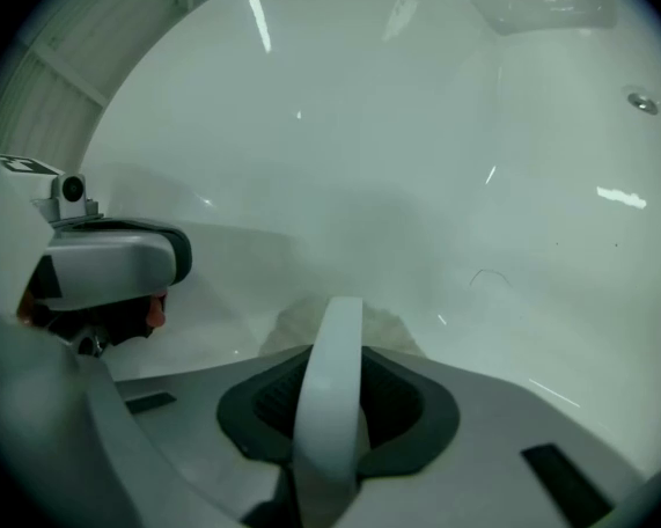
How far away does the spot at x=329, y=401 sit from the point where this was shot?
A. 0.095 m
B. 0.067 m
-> B.
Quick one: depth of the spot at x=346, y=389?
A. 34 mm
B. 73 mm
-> B.
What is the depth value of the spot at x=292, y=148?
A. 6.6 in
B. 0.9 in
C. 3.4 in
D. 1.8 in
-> A.
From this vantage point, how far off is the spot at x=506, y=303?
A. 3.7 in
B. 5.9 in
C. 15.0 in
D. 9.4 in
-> B.
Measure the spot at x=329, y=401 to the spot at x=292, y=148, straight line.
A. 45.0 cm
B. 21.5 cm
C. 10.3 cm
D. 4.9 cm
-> B.
